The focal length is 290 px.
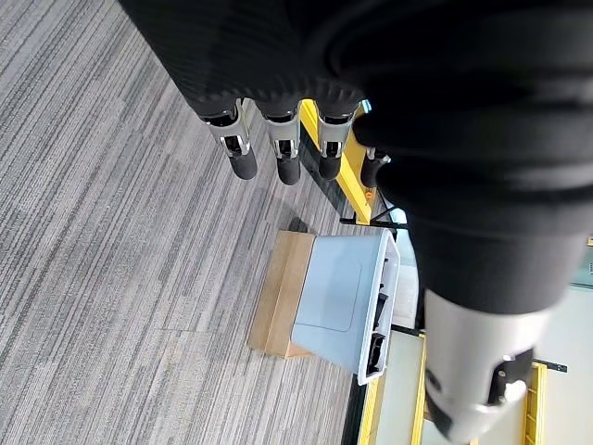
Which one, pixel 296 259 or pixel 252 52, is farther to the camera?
pixel 296 259

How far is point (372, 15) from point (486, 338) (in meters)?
0.07

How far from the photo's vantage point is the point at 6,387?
0.47m

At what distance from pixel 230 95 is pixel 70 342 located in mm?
658

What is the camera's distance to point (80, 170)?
1.730 feet

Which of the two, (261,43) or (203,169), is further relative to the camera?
(203,169)

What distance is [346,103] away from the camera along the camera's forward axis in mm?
100

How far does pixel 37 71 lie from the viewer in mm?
464

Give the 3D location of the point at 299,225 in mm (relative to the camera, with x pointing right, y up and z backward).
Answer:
(-13, 55, -1189)

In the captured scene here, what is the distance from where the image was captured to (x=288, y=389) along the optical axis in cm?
124.9

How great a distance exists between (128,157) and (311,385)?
1.30m

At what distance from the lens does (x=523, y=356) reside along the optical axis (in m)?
0.06

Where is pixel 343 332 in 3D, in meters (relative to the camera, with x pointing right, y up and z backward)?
(0.121, -0.279, -0.869)

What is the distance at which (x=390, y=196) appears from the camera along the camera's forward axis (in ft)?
0.22

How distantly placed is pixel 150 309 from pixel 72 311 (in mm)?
153

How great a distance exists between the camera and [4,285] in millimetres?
457

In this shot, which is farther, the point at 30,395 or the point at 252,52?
the point at 30,395
